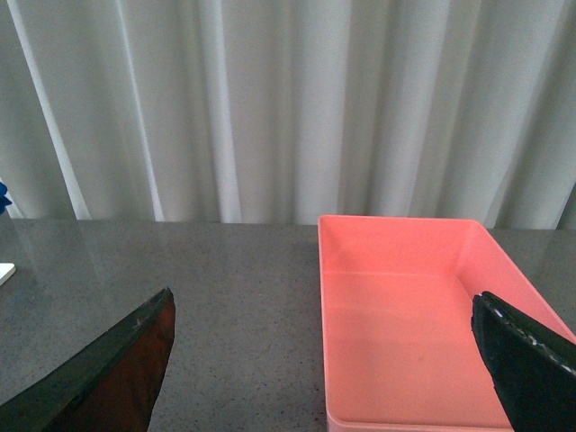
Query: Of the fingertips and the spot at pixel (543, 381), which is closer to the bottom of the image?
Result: the spot at pixel (543, 381)
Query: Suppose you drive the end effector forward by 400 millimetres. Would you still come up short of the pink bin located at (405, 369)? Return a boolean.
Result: false
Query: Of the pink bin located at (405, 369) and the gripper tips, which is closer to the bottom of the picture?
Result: the pink bin located at (405, 369)
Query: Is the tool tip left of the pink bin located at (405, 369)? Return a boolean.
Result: true
